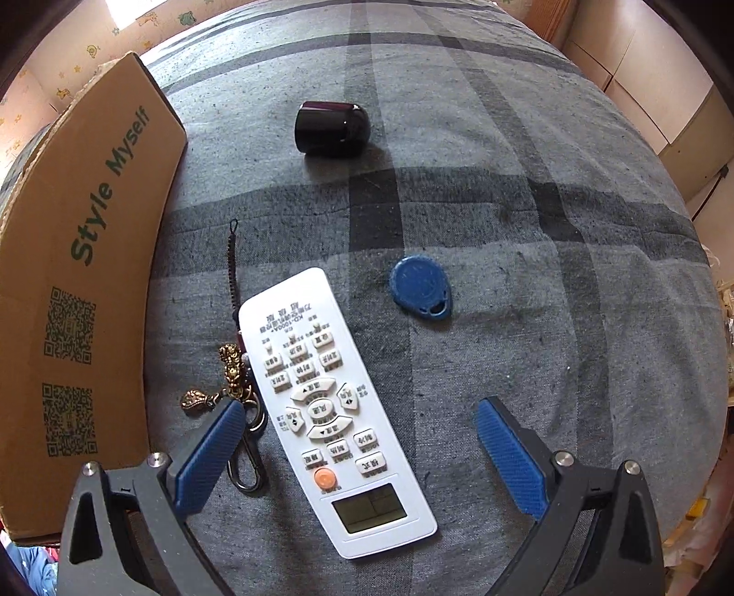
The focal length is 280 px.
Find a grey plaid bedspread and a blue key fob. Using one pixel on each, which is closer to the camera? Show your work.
Grey plaid bedspread: at (527, 138), depth ~ 15.5 cm
Blue key fob: at (421, 287), depth ~ 12.9 cm
Compare the depths: 12.9 < 15.5
Answer: blue key fob
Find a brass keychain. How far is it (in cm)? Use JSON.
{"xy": [231, 371], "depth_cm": 12.8}
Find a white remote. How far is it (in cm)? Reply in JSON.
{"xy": [330, 403], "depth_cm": 10.8}
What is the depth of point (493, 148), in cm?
15.2
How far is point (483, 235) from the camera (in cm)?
13.6
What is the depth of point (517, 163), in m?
0.15
